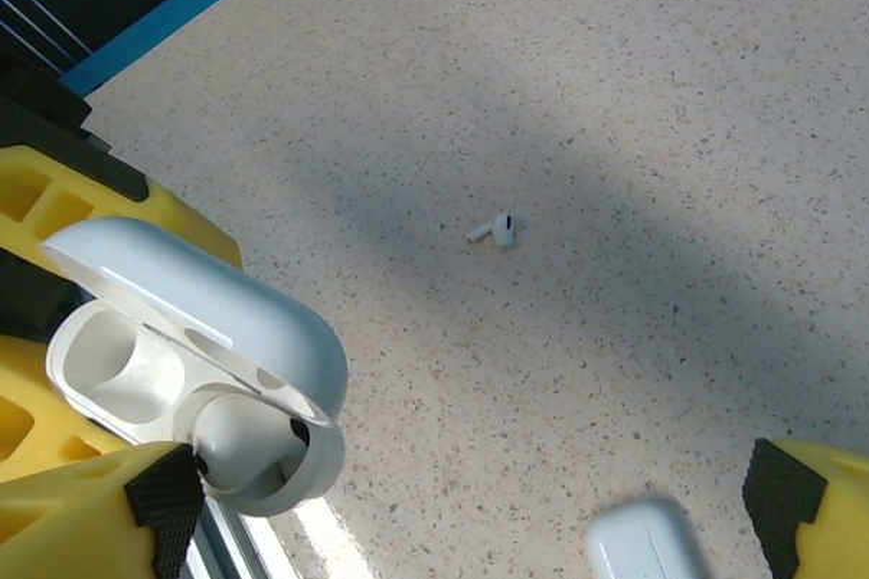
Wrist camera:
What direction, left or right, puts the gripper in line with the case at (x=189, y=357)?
I'd say left.

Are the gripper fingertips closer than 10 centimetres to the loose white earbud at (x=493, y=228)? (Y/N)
N.

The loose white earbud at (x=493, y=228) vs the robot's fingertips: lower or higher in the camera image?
In the camera image, the loose white earbud at (x=493, y=228) appears higher than the robot's fingertips.

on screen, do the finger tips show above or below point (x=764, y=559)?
In the photo, the finger tips are above point (x=764, y=559).

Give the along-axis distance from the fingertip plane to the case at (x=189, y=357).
Still 1.8 centimetres.

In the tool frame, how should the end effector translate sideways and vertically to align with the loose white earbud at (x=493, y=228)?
It's 1.6 centimetres right and 6.7 centimetres down in the gripper's frame.

